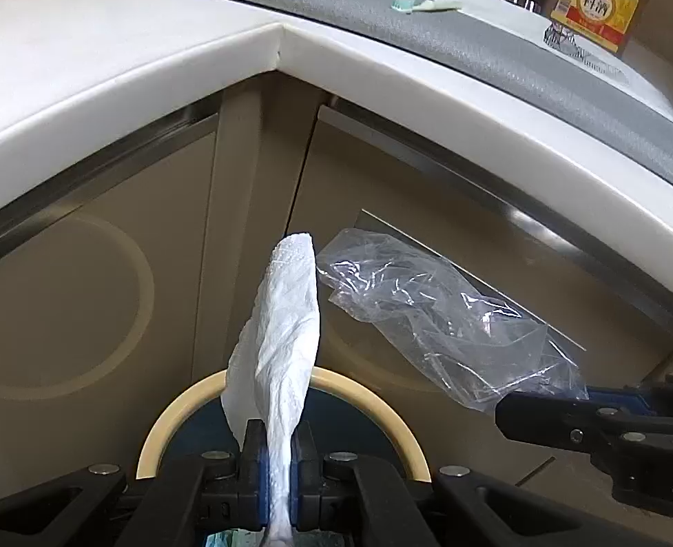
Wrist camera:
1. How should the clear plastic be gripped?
Pinch it firmly by a bunched section, since it is thin and slippery and may drift or cling.
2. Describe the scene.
Two black grippers are held in front of brown cabinets in the corner below a white counter. One holds a crumpled white sheet above a round container with a cream rim, and the other holds a clear plastic bag.
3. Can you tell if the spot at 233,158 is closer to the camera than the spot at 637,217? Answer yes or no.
No.
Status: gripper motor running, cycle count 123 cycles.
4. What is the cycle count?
The cycle count is 123 cycles.
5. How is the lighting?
Indoor and fairly dim, with some glare.
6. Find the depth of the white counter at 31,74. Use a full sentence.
The range from the camera to the white counter at 31,74 is 0.231 metres.
